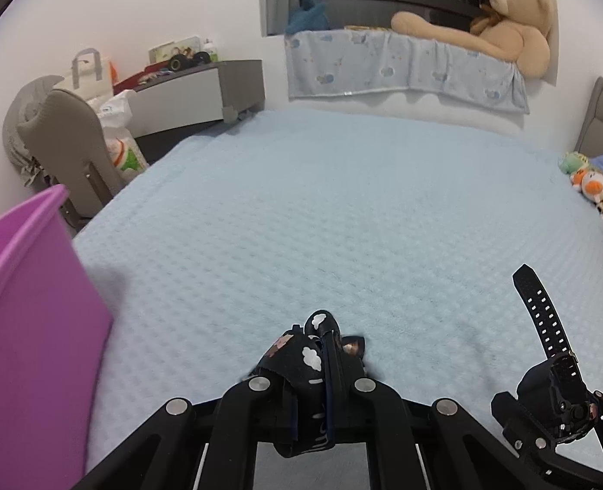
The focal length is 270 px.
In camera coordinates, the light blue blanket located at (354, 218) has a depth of 0.405 m.
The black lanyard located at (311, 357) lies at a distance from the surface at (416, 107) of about 1.228 m.
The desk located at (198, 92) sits 0.718 m from the camera.
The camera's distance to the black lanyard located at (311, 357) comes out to 0.099 m.
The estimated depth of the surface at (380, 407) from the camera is 0.062 m.
